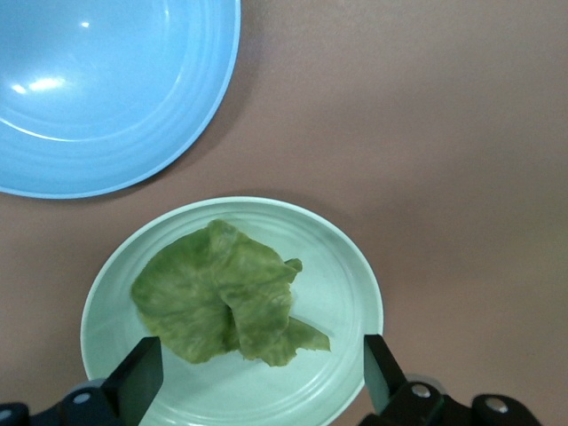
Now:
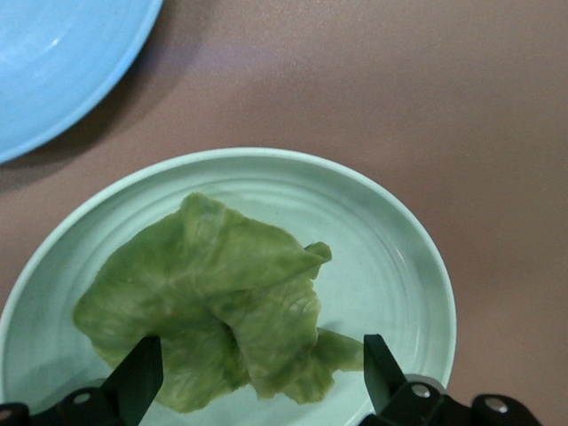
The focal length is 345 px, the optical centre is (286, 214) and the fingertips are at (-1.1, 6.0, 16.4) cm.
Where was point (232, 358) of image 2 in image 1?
[229, 330]
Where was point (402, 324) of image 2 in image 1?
[349, 321]
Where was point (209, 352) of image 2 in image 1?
[215, 324]
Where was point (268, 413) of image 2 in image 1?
[249, 371]
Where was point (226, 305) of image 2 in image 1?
[230, 293]
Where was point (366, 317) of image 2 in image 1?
[325, 313]
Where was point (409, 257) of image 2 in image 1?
[357, 276]
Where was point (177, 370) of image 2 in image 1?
[193, 334]
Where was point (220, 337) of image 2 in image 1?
[224, 315]
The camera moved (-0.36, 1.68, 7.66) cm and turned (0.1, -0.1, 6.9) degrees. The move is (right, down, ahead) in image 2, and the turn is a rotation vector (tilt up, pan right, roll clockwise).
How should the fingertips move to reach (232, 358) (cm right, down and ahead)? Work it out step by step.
In image 1: (229, 330)
Lens distortion: small, but the point shifts too little to triangulate reliably
Depth ≈ 15.9 cm
Right of the camera = (x − centre x) × depth ÷ focal length = (232 − 286) × 15.9 ÷ 345 = -2.5 cm
Down from the camera = (y − centre y) × depth ÷ focal length = (358 − 214) × 15.9 ÷ 345 = 6.6 cm
From the fingertips = (right, down, depth) − fingertips = (-2.5, 6.6, 15.9) − (-1.1, 6.0, 16.4) = (-1.4, 0.6, -0.5) cm
Would the fingertips close on that exact spot? yes
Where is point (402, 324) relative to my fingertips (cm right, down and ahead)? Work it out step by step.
In image 1: (349, 321)
Lens distortion: small
Corrected for the turn = (349, 321) rotated by (-0.1, 0.1, -6.9) degrees = (362, 313)
Parallax in x = 362 − 402 = -40 px
Pixels from centre = 362 − 286 = 76 px
Depth = (focal length × move right − pixels from centre × move ahead) ÷ parallax = (345 × (-0.36) − 76 × 7.66) ÷ (-40) = (-124.2 − 582.16) ÷ (-40) = -706.36 ÷ (-40) = 17.7 cm
Right of the camera = (x − centre x) × depth ÷ focal length = (402 − 286) × 17.7 ÷ 345 = 6.0 cm
Down from the camera = (y − centre y) × depth ÷ focal length = (324 − 214) × 17.7 ÷ 345 = 5.6 cm
From the fingertips = (right, down, depth) − fingertips = (6.0, 5.6, 17.7) − (-1.1, 6.0, 16.4) = (7.1, -0.4, 1.3) cm
Would the fingertips close on that exact spot? no
